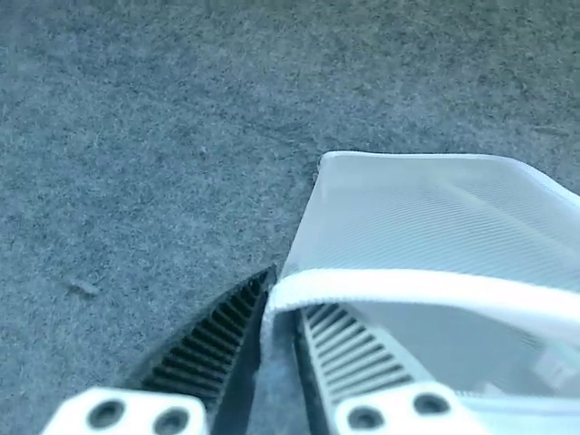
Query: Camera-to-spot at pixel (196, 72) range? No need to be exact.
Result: 0.33 m
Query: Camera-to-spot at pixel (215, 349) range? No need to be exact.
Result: 0.10 m
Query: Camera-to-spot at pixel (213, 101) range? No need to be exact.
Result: 0.32 m
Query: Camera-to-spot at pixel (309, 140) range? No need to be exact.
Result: 0.30 m
